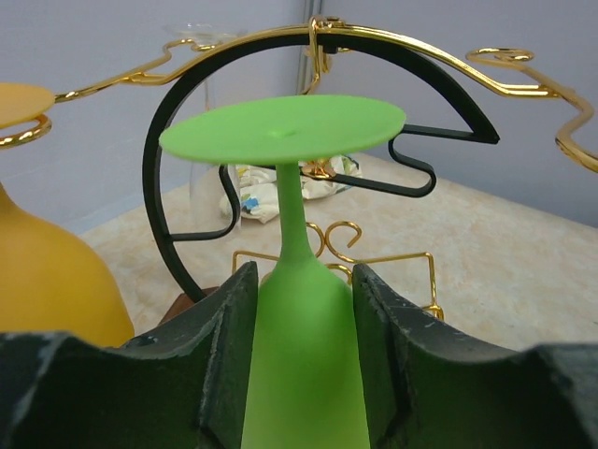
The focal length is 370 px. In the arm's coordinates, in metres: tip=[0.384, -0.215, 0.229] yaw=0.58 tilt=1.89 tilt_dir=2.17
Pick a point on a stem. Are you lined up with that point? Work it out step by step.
Stem: pixel (295, 250)
Spot straight below the gripper: (306, 272)
Error right in the image ≈ -0.005 m
Error up in the image ≈ -0.010 m, ignoring height (the point only appears above the landing spot because of the viewpoint)
Image right, in the arm's axes = (cos(yaw), sin(yaw)) = (cos(0.58), sin(0.58)) = (0.836, 0.548)
Image up, in the arm's axes = (-sin(yaw), cos(yaw)) = (-0.548, 0.836)
Move = error right × image right + error up × image up = -0.005 × (0.836, 0.548) + (-0.010) × (-0.548, 0.836) = (0.001, -0.011) m
New position = tip + move = (0.384, -0.215) + (0.001, -0.011) = (0.385, -0.226) m
Distance to move = √(0.001² + (-0.011)²) = 0.011 m
Lined up (within 0.02 m)? 0.011 < 0.02, so yes
